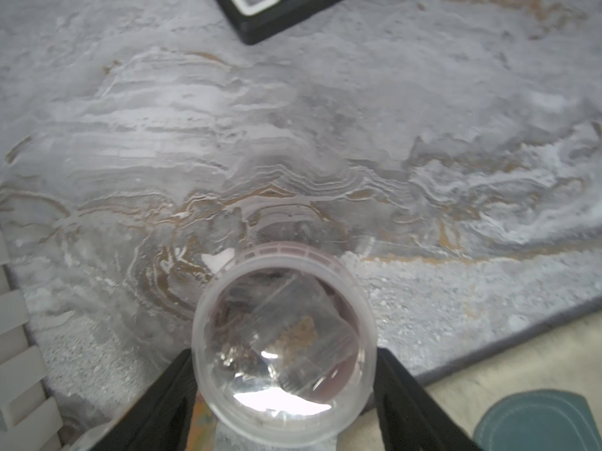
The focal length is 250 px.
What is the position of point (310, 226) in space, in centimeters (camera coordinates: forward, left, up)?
(15.4, -0.5, 0.0)

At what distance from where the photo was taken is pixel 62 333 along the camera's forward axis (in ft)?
0.528

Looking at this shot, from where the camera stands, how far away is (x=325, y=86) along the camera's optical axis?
14.5cm

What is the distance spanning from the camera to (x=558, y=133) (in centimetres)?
14.9

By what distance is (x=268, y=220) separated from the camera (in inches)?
6.02

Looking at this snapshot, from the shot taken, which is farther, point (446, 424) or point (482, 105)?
point (482, 105)

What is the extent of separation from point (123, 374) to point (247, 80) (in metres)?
0.194

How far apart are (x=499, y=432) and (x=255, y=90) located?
229 mm

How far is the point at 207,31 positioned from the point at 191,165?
0.237 ft

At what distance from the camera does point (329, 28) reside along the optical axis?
0.465 feet

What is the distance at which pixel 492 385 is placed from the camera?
147mm

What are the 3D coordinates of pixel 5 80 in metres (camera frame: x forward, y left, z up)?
(0.143, 0.183, 0.084)

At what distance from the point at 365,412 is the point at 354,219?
10.9cm

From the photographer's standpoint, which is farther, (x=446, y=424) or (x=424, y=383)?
(x=424, y=383)

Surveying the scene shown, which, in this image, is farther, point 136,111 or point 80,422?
point 80,422

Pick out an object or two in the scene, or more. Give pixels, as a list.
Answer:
- seed container [280,331]

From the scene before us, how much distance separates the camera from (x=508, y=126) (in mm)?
148

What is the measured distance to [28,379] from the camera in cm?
15.6
